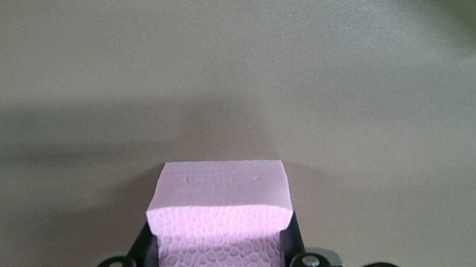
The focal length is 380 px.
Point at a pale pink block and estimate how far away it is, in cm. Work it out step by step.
Position in the image: (218, 215)
Endpoints: (158, 242), (279, 242)
Apparent size = 279 - 158 = 121 px
Actual size ≈ 4.4 cm
Distance = focal length × actual size / apparent size = 380 × 4.4 / 121 = 13.8 cm
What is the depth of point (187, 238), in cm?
13.4
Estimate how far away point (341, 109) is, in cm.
19.3
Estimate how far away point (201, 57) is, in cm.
18.9
